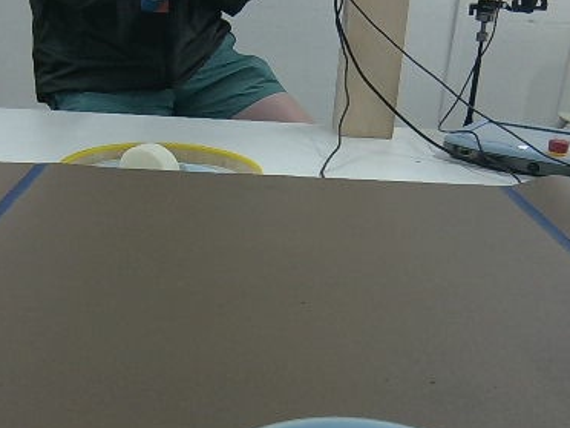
(1) The surface at x=379, y=399 is how far from the camera?
Solution: 12.3 inches.
(2) The surface at x=16, y=418 vs the surface at x=43, y=126: is the first one farther from the camera? Return a boolean.
Solution: False
(3) The surface at x=541, y=28 — depth?
Solution: 98.0 inches.
